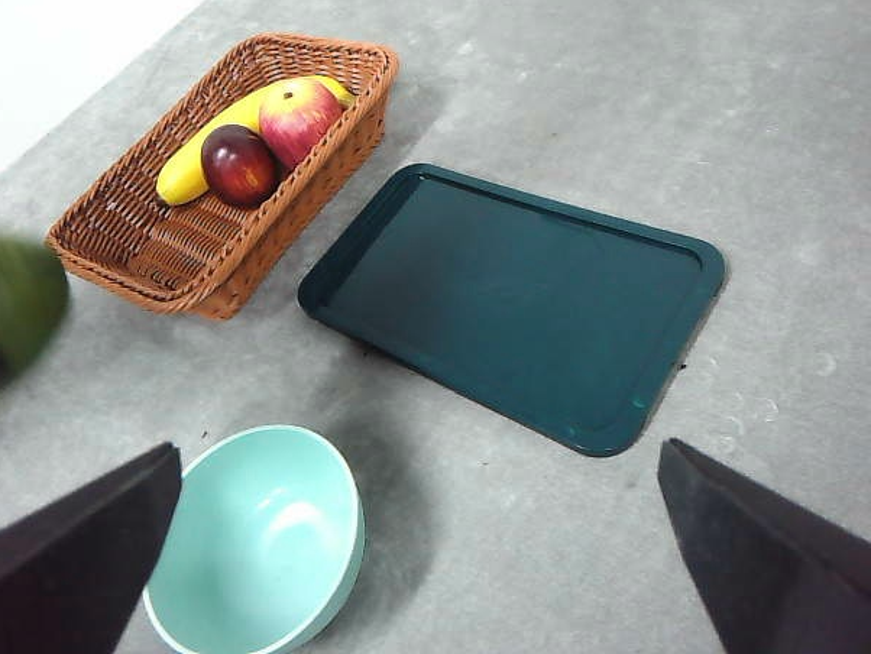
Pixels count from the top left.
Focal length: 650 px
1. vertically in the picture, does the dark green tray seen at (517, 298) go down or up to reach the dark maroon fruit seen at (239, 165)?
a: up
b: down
a
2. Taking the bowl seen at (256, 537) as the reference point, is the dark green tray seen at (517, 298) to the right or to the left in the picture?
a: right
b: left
a
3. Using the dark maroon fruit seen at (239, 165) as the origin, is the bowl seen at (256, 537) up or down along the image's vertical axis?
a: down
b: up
a
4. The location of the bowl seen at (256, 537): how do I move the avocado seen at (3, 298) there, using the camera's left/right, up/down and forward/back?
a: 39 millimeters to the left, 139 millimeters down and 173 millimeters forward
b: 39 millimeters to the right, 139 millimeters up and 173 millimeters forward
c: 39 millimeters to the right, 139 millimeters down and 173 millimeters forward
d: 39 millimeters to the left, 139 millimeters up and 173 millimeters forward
c
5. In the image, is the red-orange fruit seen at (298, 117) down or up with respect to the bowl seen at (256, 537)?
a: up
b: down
a
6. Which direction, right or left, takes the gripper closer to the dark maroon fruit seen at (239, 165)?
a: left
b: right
a
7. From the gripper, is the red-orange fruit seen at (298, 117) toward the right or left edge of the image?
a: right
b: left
b
